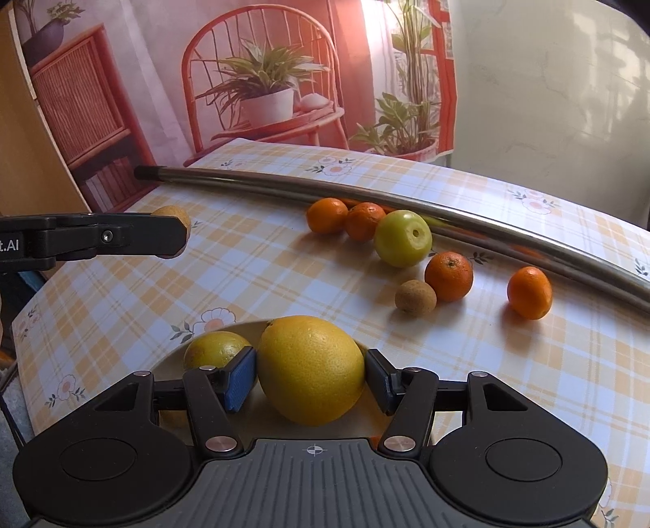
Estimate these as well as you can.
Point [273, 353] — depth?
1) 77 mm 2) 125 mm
2
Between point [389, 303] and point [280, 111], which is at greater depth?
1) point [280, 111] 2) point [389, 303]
1
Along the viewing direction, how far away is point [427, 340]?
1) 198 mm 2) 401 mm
1
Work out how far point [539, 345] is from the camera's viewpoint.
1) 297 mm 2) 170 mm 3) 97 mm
2
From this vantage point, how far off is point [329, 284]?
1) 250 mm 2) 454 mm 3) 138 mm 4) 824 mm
1
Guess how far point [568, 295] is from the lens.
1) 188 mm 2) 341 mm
1
